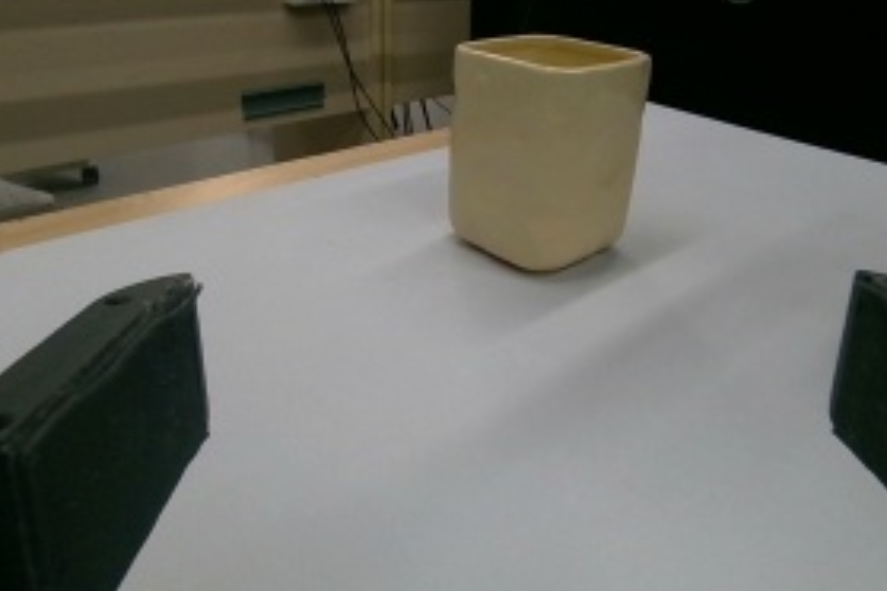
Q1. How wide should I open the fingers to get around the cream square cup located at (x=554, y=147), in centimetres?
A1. about 10.0 cm

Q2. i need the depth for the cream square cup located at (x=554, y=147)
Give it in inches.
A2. about 13.0 in

